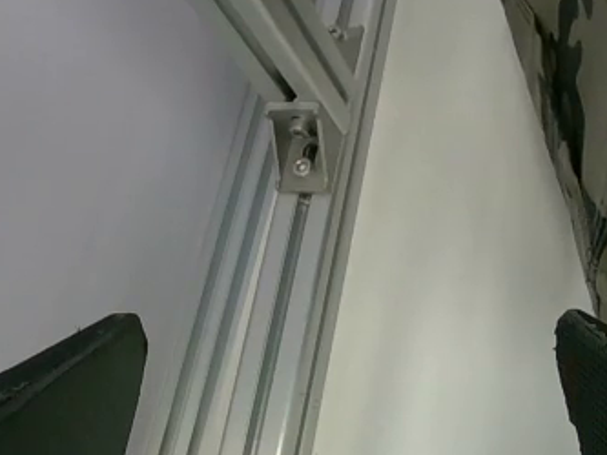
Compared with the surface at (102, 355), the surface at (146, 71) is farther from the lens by 29.7 cm.
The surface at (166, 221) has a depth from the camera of 46.3 cm.
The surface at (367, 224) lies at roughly 45.7 cm from the camera.
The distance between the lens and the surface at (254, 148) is 50.8 cm.
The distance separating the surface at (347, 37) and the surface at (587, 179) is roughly 24.3 cm.
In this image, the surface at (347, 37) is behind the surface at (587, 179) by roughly 20.2 cm.
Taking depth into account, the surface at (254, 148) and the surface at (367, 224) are 10.6 cm apart.
